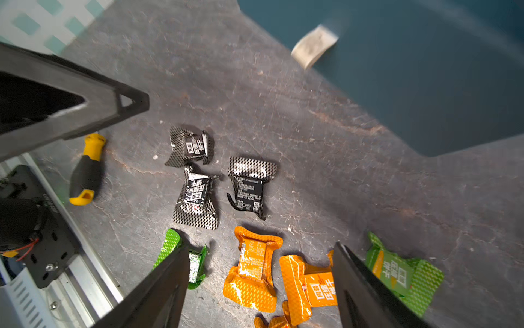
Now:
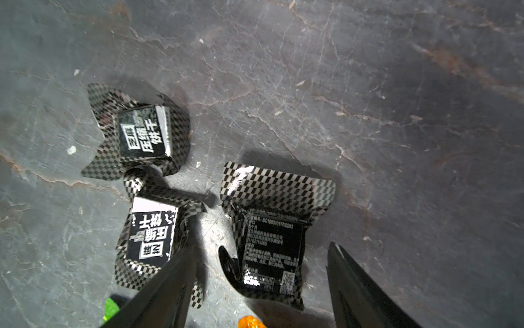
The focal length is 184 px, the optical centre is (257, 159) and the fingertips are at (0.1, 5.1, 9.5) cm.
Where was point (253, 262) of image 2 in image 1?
[241, 198]
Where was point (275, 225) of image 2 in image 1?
[250, 181]
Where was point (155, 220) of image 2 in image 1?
[198, 182]
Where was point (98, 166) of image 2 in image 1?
[171, 162]
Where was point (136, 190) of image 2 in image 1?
[189, 171]
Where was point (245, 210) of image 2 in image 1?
[238, 177]
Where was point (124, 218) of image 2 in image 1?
[180, 187]
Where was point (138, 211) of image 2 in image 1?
[190, 179]
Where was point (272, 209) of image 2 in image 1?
[250, 177]
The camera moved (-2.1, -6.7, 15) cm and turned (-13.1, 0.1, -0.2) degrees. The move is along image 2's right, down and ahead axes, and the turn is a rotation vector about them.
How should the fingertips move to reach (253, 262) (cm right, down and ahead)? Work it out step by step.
Match in image 1: (241, 198)
Lens distortion: small
Without the rotation = (241, 198) rotated by (13.1, -0.1, 0.2) degrees = (241, 155)
Disparity in y = 155 − 262 = -107 px
Pixels from centre = 155 − 159 = -4 px
Depth = (focal length × move down − pixels from centre × move ahead) ÷ disparity = (184 × (-6.7) − (-4) × 15) ÷ (-107) = (-1232.8 − (-60)) ÷ (-107) = -1172.8 ÷ (-107) = 11.0 cm
Right of the camera ≈ -0.3 cm
Down from the camera ≈ 5.8 cm
From the fingertips = (right, down, depth) − fingertips = (-0.3, 5.8, 11.0) − (0.1, 5.1, 9.5) = (-0.4, 0.7, 1.5) cm
Would the fingertips close on that exact spot? maybe
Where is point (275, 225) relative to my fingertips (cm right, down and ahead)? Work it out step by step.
Match in image 1: (250, 181)
Lens distortion: small
Without the rotation = (250, 181) rotated by (13.1, -0.1, 0.2) degrees = (250, 139)
Disparity in y = 139 − 225 = -86 px
Pixels from centre = 139 − 159 = -20 px
Depth = (focal length × move down − pixels from centre × move ahead) ÷ disparity = (184 × (-6.7) − (-20) × 15) ÷ (-86) = (-1232.8 − (-300)) ÷ (-86) = -932.8 ÷ (-86) = 10.8 cm
Right of the camera ≈ 1.0 cm
Down from the camera ≈ 3.6 cm
From the fingertips = (right, down, depth) − fingertips = (1.0, 3.6, 10.8) − (0.1, 5.1, 9.5) = (0.9, -1.5, 1.3) cm
Would the fingertips close on that exact spot? no
